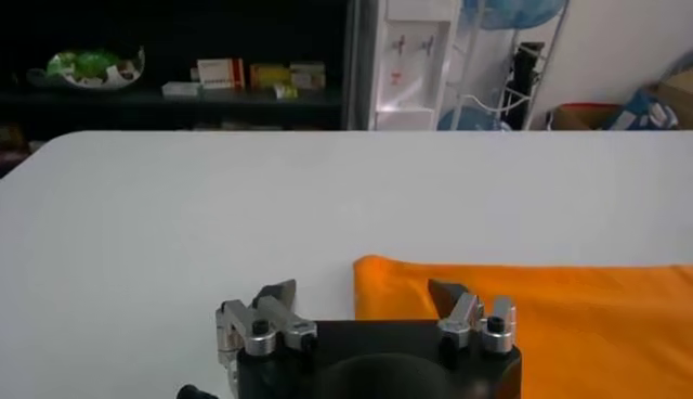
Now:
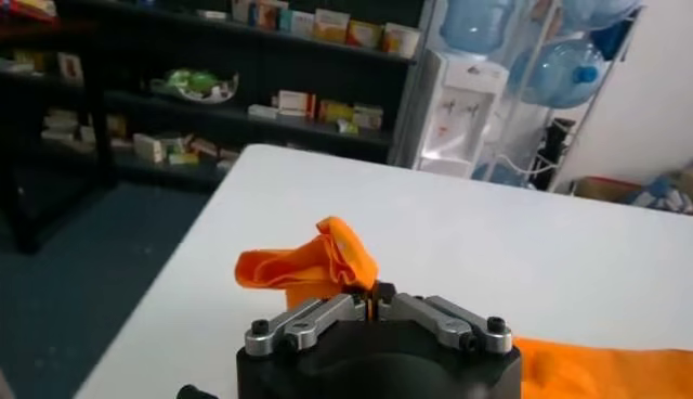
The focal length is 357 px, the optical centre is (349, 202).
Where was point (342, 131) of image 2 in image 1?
[279, 98]
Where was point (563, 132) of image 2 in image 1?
[533, 58]
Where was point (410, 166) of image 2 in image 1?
[366, 126]
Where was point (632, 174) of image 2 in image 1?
[609, 93]
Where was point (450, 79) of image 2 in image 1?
[395, 12]
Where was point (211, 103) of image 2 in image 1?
[113, 89]
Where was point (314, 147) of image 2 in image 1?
[256, 122]
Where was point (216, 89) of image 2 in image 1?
[112, 70]
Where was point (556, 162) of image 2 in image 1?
[528, 93]
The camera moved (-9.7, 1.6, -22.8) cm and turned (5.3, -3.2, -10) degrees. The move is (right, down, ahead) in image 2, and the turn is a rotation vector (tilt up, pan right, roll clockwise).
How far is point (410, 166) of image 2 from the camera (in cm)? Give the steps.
In image 1: (366, 126)
Lens distortion: small
Corrected for the turn = (366, 126) rotated by (-5.3, 3.2, 10) degrees = (396, 165)
Shift in x = 396 - 410 = -14 px
Pixels from centre = 396 - 349 = 47 px
Depth = (focal length · move right - pixels from centre · move ahead) / shift = (357 · (-9.7) - 47 · (-22.8)) / (-14) = (-3462.9 - (-1071.6)) / (-14) = -2391.3 / (-14) = 170.8 cm
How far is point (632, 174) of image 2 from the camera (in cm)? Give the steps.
In image 1: (609, 93)
Lens distortion: small
Corrected for the turn = (609, 93) rotated by (-5.3, 3.2, 10) degrees = (648, 173)
Shift in x = 648 - 632 = 16 px
Pixels from centre = 648 - 349 = 299 px
Depth = (focal length · move right - pixels from centre · move ahead) / shift = (357 · (-9.7) - 299 · (-22.8)) / 16 = (-3462.9 - (-6817.2)) / 16 = 3354.3 / 16 = 209.6 cm
